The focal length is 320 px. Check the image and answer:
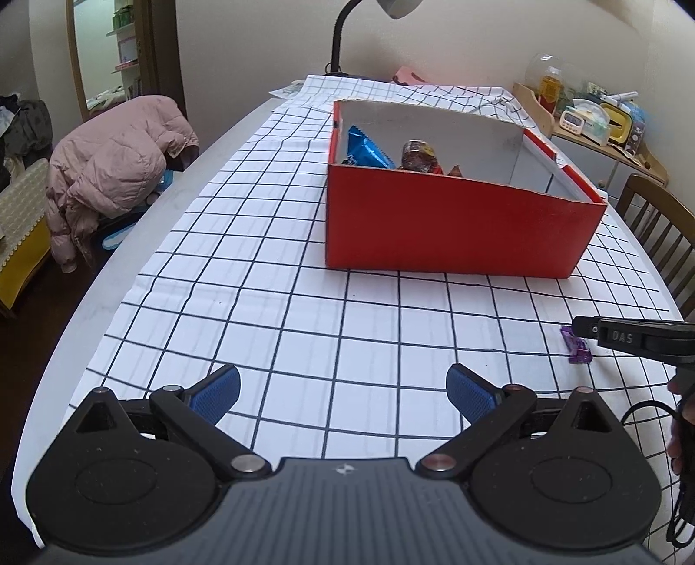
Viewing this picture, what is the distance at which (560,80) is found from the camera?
26.96 inches

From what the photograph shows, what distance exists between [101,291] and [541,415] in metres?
0.370

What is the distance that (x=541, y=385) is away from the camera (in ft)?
0.743

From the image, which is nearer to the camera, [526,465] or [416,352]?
[526,465]

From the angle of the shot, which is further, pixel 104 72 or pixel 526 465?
pixel 104 72

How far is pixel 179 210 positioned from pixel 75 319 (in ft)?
0.627

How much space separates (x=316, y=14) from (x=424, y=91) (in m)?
0.476

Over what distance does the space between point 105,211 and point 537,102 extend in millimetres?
1327

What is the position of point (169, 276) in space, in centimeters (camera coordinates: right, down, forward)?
(-17.4, -1.2, 29.1)

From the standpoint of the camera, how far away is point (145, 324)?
0.820ft

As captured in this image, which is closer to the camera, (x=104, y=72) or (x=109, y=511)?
(x=109, y=511)

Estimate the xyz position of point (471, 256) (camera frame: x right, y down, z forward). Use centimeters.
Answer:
(12.1, -3.1, 29.2)

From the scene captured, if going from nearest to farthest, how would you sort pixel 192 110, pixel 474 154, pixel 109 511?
pixel 109 511
pixel 474 154
pixel 192 110

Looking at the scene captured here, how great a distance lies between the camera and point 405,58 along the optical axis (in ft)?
2.933

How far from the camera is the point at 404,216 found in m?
0.258

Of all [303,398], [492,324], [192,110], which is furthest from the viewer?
[192,110]

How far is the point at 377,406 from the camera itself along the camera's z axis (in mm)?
216

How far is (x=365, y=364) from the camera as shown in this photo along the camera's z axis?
23.9 centimetres

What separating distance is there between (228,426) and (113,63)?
386.0cm

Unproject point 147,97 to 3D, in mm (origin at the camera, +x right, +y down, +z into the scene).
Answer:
(-658, -641, 798)

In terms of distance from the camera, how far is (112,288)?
27.6 cm

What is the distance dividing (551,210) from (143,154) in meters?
0.954

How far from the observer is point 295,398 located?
21.7 centimetres
